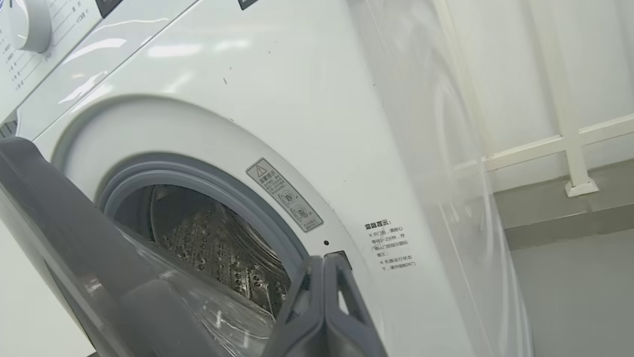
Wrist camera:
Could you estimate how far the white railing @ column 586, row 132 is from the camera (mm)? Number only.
839

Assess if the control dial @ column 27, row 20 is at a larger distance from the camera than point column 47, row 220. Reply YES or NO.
YES

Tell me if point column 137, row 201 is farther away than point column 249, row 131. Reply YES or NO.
YES

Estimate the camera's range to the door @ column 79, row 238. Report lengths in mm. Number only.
173

